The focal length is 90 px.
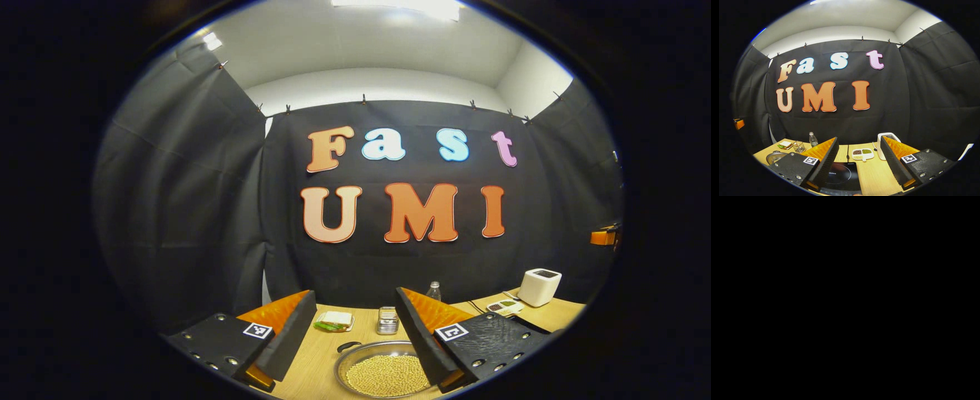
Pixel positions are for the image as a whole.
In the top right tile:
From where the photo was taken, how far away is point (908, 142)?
744mm

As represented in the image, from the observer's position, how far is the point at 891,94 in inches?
33.16

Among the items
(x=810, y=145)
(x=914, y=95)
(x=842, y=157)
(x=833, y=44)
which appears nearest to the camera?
(x=842, y=157)

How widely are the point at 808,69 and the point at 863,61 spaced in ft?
2.028

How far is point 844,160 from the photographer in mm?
465

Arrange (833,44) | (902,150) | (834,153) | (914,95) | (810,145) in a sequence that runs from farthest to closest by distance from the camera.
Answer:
(833,44) → (914,95) → (810,145) → (834,153) → (902,150)

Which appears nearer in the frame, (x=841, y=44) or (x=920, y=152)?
(x=920, y=152)

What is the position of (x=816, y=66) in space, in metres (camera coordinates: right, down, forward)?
(-0.371, -0.391, 0.863)

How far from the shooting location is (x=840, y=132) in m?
0.814

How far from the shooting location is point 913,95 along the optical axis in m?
0.782

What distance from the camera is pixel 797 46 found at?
0.918 meters

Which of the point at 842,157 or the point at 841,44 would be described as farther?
the point at 841,44

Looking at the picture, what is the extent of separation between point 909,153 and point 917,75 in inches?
39.54

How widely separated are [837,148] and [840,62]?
35.96 inches

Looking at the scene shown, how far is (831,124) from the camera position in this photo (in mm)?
821

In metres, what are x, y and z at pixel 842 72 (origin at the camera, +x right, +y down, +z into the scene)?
(-0.074, -0.293, 0.851)

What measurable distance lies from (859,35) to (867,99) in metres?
1.037

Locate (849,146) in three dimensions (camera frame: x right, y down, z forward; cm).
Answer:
(-0.9, 50.0, 68.3)

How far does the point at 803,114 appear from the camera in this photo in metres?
0.821

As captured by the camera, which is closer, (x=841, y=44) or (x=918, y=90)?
(x=918, y=90)

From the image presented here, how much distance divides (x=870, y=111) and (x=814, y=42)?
1.282 m

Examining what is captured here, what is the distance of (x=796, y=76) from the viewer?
0.852m

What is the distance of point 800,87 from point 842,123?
62.8cm
